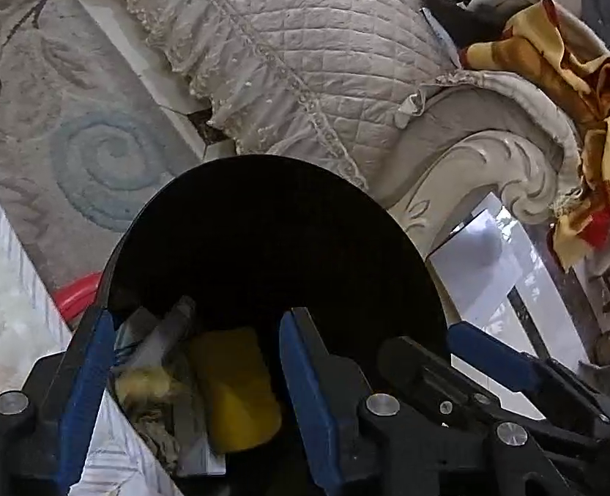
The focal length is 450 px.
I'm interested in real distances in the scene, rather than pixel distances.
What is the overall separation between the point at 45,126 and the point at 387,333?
26.75 inches

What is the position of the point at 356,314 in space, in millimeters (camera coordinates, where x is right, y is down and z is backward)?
(38, 47, -316)

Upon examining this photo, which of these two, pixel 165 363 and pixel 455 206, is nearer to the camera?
pixel 165 363

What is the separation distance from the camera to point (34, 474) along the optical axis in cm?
5.7

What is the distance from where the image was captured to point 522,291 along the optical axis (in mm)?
1254

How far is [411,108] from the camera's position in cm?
58.4

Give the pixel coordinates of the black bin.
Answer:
[274,232]

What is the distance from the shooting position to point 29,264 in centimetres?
14.7

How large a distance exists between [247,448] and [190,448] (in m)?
0.06

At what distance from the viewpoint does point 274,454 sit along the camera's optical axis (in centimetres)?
34.1

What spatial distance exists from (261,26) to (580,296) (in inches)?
62.29

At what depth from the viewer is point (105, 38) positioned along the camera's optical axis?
0.82m

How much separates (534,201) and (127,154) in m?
0.66

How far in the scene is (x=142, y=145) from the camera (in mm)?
765

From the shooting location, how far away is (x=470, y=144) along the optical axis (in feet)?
1.84

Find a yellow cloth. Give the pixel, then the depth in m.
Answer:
(236, 390), 0.332 m

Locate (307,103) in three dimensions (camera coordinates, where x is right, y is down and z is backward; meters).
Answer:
(0.009, -0.209, -0.639)

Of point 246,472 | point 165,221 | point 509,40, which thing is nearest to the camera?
point 165,221

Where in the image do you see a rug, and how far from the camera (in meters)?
[84, 143], 0.702 meters
